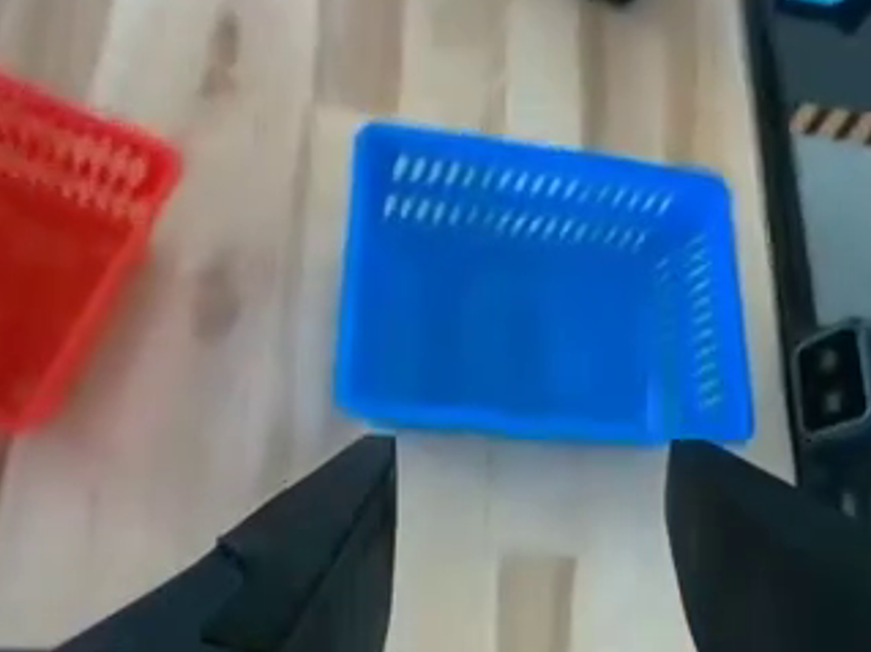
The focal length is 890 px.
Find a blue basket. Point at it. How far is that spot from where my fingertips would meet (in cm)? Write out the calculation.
Where the fingertips would meet: at (550, 482), depth ~ 11.0 cm
Blue basket: at (541, 320), depth ~ 39.1 cm
Ahead = object depth - fingertip depth = 39.1 - 11.0 = 28.1 cm
Right of the fingertips ~ 2.2 cm
Down from the fingertips ~ -2.2 cm
Total distance = sqrt(ahead**2 + right**2 + down**2) = sqrt(28.1**2 + 2.2**2 + (-2.2)**2) = 28.3 cm
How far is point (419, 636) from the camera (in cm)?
33.1
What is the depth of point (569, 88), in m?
0.446
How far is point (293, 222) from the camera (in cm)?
38.3
